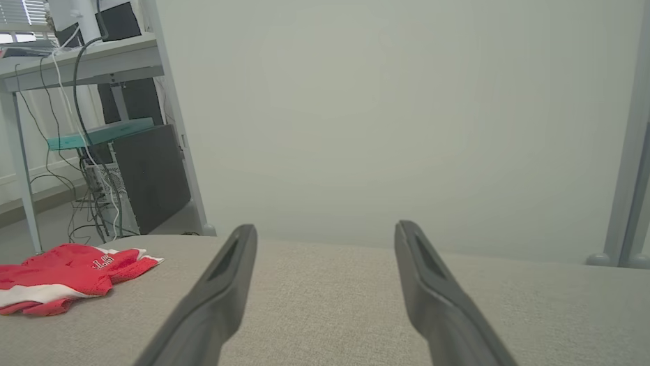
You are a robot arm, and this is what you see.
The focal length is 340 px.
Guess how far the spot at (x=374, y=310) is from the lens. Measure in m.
0.341 m

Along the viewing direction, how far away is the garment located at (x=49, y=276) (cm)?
43.9 cm

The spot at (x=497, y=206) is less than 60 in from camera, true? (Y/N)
Y

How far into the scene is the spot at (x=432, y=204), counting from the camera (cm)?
72.8 cm

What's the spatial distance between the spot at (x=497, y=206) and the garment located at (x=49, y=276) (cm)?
75.0 cm

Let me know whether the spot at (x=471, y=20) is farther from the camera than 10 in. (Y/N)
Y

